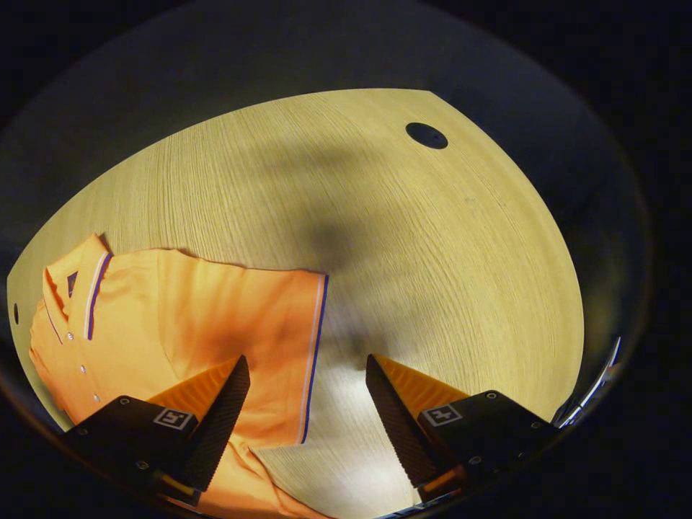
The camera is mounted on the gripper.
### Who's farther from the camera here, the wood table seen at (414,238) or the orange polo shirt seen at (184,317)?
The wood table

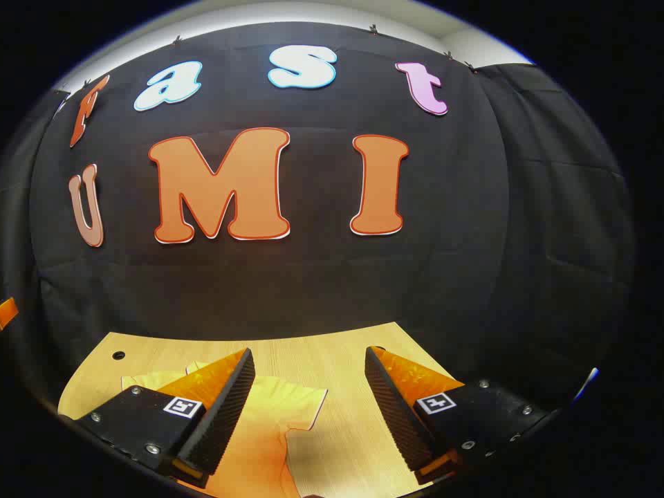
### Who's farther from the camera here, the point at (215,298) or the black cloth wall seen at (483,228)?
The black cloth wall seen at (483,228)

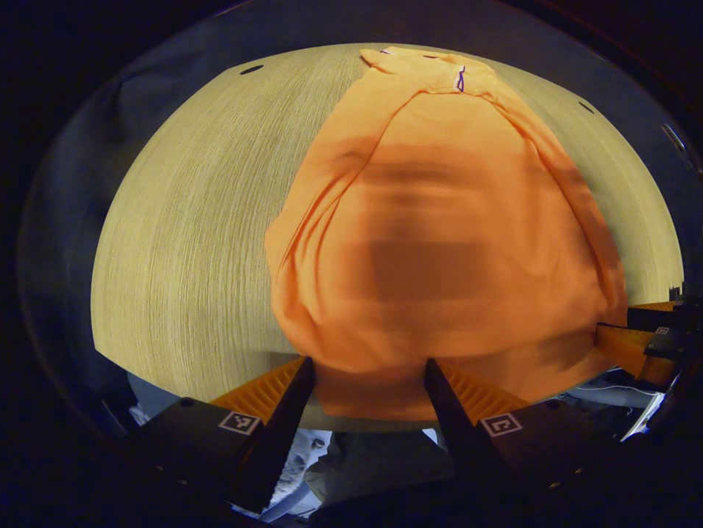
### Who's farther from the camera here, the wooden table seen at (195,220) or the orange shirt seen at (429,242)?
The wooden table

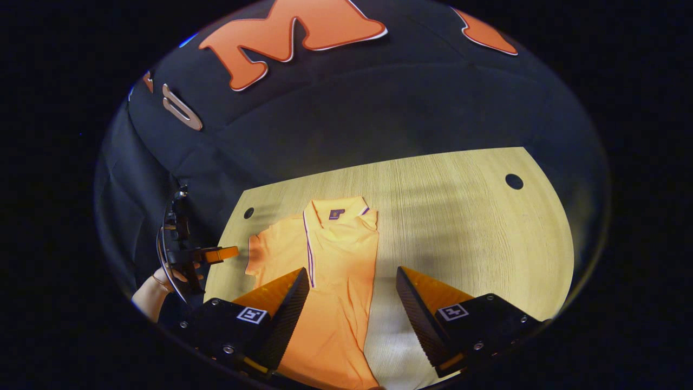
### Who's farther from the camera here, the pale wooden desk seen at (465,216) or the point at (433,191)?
The point at (433,191)

